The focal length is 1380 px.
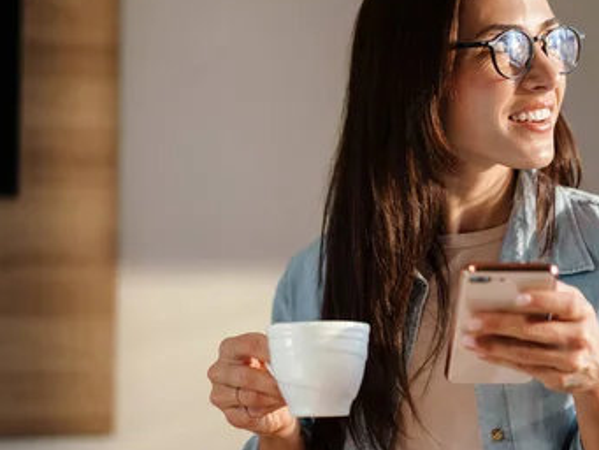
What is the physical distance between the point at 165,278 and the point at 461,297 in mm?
1782

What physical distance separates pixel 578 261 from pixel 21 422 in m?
1.59

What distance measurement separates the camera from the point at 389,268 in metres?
1.59

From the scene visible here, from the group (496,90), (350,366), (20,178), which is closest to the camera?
(350,366)

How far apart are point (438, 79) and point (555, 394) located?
376mm

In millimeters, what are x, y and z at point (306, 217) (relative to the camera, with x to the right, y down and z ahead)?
(15, -17, 2978)

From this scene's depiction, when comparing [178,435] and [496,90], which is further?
[178,435]

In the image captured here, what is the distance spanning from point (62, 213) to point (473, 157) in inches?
56.1

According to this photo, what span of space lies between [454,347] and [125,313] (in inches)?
68.6

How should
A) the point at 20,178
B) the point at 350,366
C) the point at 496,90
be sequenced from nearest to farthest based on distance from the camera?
the point at 350,366 < the point at 496,90 < the point at 20,178

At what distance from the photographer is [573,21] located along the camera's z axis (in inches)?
124

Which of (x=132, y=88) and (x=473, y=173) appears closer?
(x=473, y=173)

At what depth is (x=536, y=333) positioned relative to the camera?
1.18 metres

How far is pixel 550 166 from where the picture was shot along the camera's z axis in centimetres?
165

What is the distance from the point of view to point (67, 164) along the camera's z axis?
2853 millimetres

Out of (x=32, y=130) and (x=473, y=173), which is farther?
(x=32, y=130)

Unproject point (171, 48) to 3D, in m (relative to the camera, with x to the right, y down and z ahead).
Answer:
(-0.27, -0.37, 2.92)

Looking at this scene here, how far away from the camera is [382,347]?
1.57 metres

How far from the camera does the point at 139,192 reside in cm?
290

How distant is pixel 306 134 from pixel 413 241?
55.3 inches

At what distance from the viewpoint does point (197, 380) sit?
9.53 ft

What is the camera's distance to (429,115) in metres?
1.56

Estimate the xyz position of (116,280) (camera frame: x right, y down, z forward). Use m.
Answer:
(-0.38, 0.11, 2.88)
